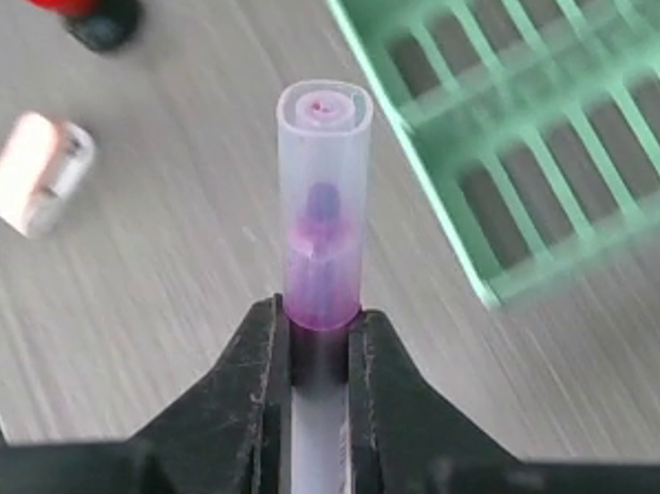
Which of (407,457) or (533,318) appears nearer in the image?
(407,457)

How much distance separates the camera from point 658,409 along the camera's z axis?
402 millimetres

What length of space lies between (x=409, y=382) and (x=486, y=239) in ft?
1.082

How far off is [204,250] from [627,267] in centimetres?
21.7

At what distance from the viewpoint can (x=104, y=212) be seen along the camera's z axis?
0.482 meters

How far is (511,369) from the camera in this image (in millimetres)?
420

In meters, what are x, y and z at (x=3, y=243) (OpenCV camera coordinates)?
(-0.186, -0.002, 0.495)

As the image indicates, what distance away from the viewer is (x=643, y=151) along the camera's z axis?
0.415 m

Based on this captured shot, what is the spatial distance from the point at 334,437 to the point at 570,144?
1.006 feet

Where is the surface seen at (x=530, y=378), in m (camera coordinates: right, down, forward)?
(0.097, 0.063, 0.417)

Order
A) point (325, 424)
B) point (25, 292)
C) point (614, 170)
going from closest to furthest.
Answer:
point (325, 424) → point (614, 170) → point (25, 292)

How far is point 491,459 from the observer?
0.271ft

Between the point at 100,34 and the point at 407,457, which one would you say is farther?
the point at 100,34

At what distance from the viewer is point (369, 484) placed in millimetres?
80

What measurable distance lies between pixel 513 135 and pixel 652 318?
0.363 feet

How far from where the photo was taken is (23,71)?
507 millimetres

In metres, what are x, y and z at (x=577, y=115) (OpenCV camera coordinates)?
(0.122, -0.065, 0.424)

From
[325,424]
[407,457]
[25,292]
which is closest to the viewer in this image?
[407,457]

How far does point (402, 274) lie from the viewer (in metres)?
0.438

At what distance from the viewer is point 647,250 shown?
41.2cm

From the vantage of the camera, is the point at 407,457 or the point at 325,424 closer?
the point at 407,457

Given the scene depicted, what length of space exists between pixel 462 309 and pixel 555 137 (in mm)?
97

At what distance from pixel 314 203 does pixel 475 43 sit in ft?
1.136
